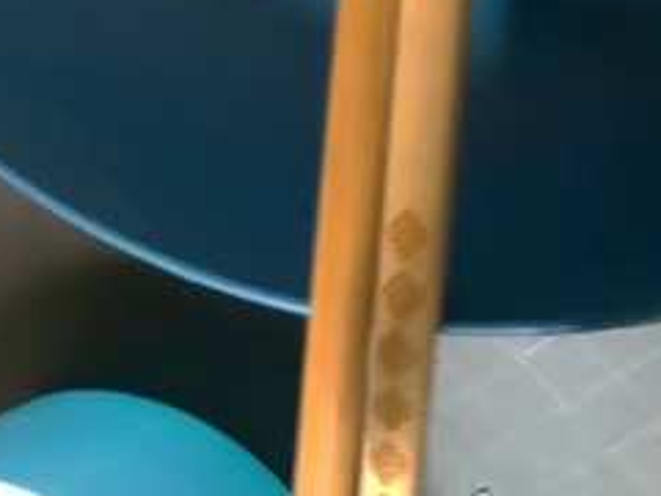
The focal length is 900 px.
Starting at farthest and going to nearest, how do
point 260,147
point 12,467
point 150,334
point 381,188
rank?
point 150,334
point 12,467
point 260,147
point 381,188

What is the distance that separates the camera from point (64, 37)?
13.5cm

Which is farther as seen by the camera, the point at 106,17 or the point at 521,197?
the point at 106,17

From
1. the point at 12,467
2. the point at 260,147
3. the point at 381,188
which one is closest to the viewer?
the point at 381,188

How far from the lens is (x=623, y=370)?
0.157 meters

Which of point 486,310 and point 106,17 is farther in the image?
point 106,17

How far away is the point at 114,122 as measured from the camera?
5.13 inches

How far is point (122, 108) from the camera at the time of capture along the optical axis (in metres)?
0.132

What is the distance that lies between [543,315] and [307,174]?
4.2 cm

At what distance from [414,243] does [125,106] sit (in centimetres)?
5.5

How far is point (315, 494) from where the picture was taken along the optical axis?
10.9cm

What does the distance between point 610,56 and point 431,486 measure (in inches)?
3.90

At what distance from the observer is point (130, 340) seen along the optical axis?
0.199 meters

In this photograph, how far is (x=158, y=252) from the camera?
4.70 inches

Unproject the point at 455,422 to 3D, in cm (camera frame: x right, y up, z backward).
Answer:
(2.5, -3.5, -17.5)

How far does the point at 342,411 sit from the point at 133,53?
2.57 inches

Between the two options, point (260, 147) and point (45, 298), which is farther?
point (45, 298)

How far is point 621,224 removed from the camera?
106 millimetres

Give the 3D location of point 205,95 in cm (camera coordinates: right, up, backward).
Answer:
(-1.8, 2.3, -13.5)

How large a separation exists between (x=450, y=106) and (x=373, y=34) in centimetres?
1.1

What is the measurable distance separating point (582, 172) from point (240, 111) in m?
0.051

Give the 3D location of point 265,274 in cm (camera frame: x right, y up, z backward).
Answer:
(-0.8, -0.3, -11.7)

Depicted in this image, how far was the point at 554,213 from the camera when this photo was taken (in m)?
0.113
